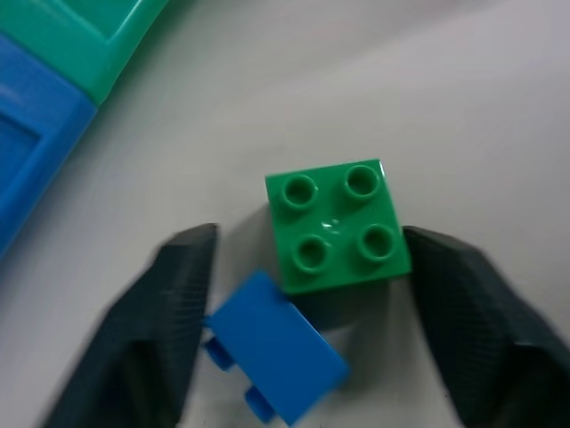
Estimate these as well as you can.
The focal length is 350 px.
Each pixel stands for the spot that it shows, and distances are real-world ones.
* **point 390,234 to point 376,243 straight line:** 4 mm.
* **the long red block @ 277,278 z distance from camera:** No long red block visible.
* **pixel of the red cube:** Red cube not found.
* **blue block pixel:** 275,347
